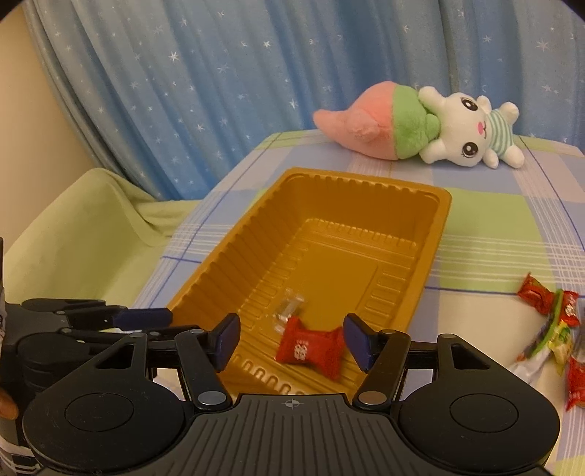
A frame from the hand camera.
**Which one is deeper in the image, the surface at [286, 71] or the surface at [186, 171]?**
the surface at [186, 171]

**Nearer to camera: the surface at [459, 385], or the surface at [160, 219]?**
the surface at [459, 385]

**What's the camera depth reading for the surface at [77, 266]? In cm, please.**
87.9 centimeters

